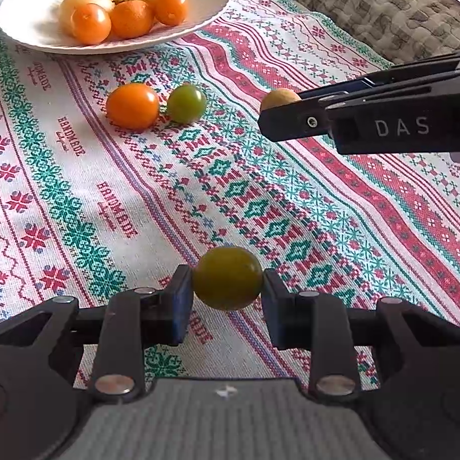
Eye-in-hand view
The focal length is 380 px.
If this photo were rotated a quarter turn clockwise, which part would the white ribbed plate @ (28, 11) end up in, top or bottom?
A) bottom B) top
B
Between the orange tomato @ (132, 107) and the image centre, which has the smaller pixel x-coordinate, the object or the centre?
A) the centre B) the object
B
